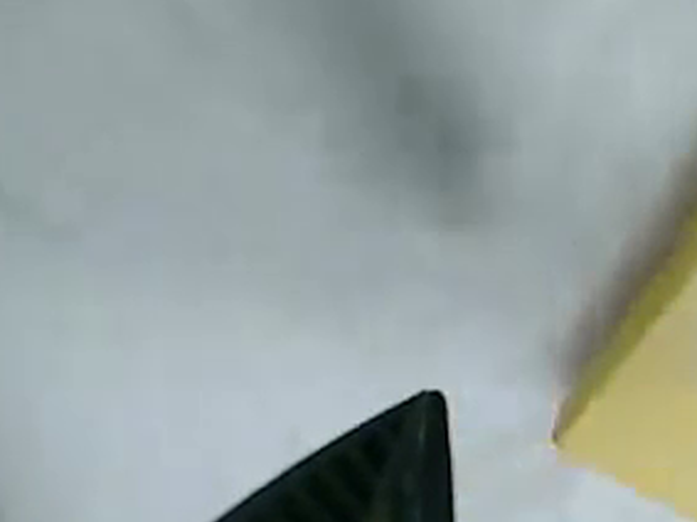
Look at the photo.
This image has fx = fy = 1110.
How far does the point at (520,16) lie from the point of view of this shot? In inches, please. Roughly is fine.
5 in
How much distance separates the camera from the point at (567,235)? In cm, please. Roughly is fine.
13 cm
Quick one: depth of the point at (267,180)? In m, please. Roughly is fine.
0.14 m
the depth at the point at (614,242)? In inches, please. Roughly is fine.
5 in
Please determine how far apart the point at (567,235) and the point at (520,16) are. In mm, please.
27 mm
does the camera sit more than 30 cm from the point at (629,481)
no
